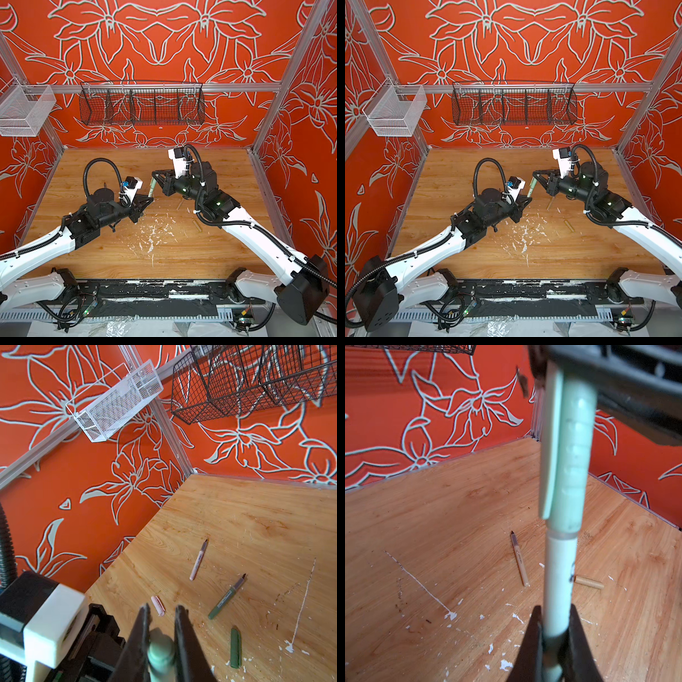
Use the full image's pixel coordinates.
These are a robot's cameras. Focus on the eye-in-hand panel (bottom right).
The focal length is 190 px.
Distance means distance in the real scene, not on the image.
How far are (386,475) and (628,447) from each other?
2.327 ft

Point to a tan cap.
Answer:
[588, 582]

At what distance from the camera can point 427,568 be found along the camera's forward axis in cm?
37.5

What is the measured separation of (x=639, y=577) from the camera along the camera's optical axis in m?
0.369

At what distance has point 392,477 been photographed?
0.560 meters

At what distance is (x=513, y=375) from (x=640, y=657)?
75.9cm

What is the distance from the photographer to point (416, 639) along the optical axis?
11.95 inches

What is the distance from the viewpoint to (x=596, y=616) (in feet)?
1.048

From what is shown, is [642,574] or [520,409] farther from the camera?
[520,409]

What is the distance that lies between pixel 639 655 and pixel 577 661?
0.331m

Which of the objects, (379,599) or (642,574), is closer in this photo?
(379,599)

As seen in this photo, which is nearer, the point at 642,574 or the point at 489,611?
the point at 489,611

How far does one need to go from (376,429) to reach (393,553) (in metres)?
0.277

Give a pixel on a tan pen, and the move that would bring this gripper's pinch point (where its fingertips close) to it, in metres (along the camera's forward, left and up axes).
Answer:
(519, 560), offset (0.288, 0.002, -0.039)

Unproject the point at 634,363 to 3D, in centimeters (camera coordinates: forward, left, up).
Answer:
(4.3, -3.2, 3.7)

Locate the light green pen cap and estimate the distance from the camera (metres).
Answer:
(571, 461), 0.055 metres

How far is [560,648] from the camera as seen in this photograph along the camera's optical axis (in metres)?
0.075

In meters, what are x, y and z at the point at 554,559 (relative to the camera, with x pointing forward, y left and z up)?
(0.066, -0.015, -0.015)

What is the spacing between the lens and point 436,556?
1.286 feet

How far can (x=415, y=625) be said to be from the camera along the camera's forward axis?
316 mm
